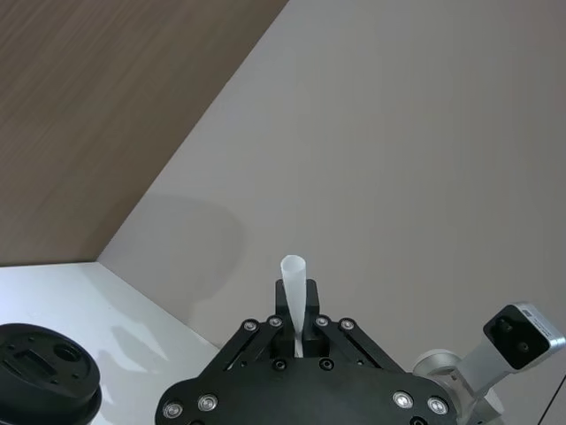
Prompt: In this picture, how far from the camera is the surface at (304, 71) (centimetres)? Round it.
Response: About 77 centimetres.

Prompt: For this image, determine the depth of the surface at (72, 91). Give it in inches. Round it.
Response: About 17 inches.

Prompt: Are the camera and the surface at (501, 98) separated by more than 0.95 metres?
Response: No.

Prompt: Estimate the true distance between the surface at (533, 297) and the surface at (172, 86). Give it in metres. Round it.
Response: About 0.83 metres.

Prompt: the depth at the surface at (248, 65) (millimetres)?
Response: About 785 millimetres.

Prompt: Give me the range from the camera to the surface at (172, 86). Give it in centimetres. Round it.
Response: About 61 centimetres.

